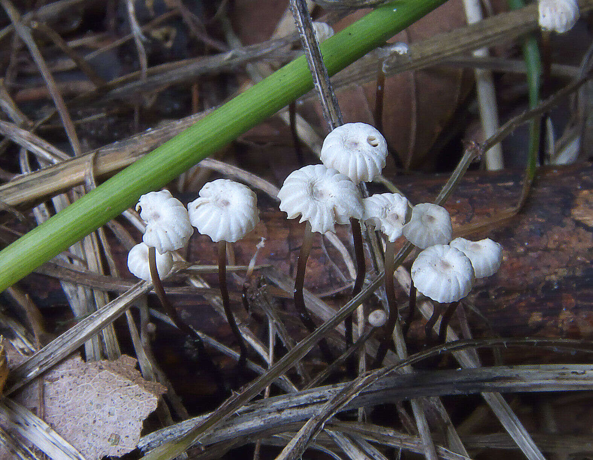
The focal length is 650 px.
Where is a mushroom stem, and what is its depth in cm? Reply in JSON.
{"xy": [356, 289], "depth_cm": 7.5}
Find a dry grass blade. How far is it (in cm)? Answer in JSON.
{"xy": [73, 337], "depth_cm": 7.5}
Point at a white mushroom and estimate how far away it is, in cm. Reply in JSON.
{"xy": [225, 227], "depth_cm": 6.3}
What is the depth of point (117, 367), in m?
0.075
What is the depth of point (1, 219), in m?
0.083
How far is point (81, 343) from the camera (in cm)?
7.5
